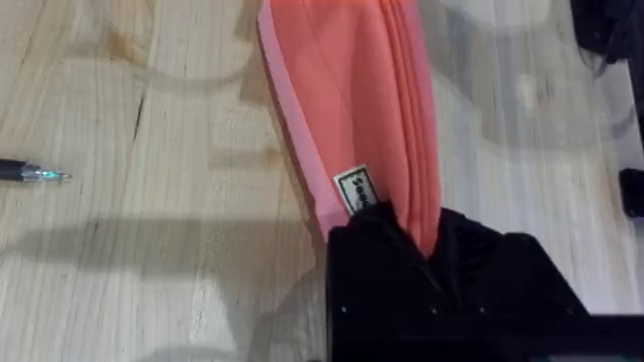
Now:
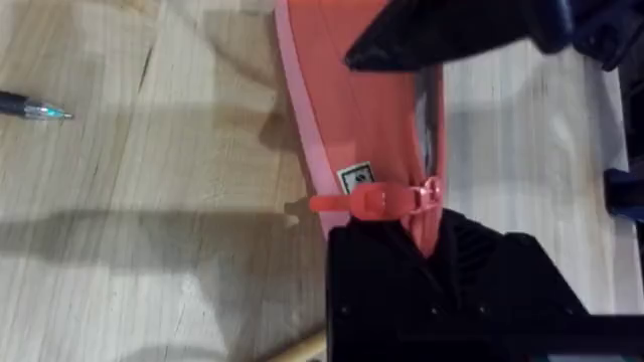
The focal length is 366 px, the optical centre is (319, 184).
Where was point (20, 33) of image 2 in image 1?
[14, 98]
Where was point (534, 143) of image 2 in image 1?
[542, 150]
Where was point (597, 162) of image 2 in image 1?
[611, 164]
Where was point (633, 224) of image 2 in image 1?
out of view
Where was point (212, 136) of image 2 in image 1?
[209, 180]
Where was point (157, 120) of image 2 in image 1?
[153, 169]
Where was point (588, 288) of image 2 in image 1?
[610, 297]
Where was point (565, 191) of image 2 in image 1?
[578, 197]
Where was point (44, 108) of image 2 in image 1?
[42, 171]
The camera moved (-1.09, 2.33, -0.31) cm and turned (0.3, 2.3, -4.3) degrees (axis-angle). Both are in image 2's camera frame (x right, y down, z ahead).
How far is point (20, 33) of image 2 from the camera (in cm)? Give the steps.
Match in image 1: (14, 98)
Lens distortion: small
Without the rotation = (14, 98) rotated by (-0.3, -2.3, 4.3) degrees = (-4, 73)
Parallax in y = 73 - 33 = 40 px
Pixels from centre = 73 - 184 = -111 px
Depth = (focal length * move down - pixels from centre * move ahead) / parallax = (366 * 2.33 - (-111) * (-0.31)) / 40 = (852.78 - 34.41) / 40 = 818.37 / 40 = 20.5 cm
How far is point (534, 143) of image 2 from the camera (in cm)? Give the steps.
Match in image 1: (542, 150)
Lens distortion: small
Without the rotation = (542, 150) rotated by (-0.3, -2.3, 4.3) degrees = (524, 169)
Parallax in y = 169 - 143 = 26 px
Pixels from centre = 169 - 184 = -15 px
Depth = (focal length * move down - pixels from centre * move ahead) / parallax = (366 * 2.33 - (-15) * (-0.31)) / 26 = (852.78 - 4.65) / 26 = 848.13 / 26 = 32.6 cm
